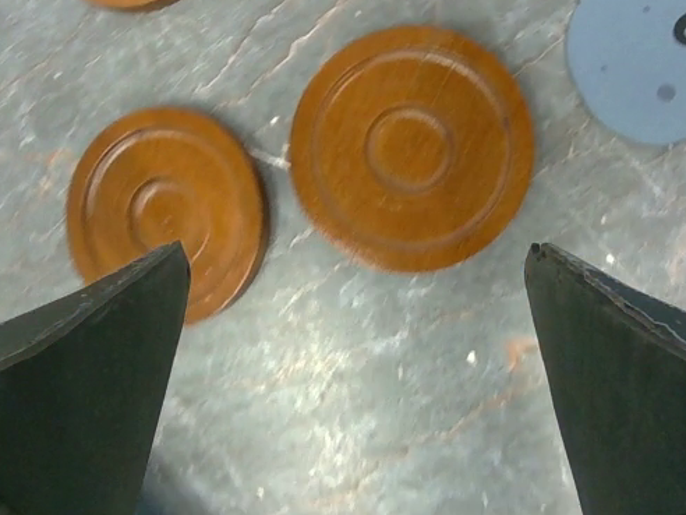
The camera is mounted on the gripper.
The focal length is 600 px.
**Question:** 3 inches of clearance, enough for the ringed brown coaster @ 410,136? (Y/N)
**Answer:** N

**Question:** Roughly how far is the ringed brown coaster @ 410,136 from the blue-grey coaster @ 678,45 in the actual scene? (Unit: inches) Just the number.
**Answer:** 4.6

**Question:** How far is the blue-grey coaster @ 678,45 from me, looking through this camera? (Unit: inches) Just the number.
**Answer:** 9.7

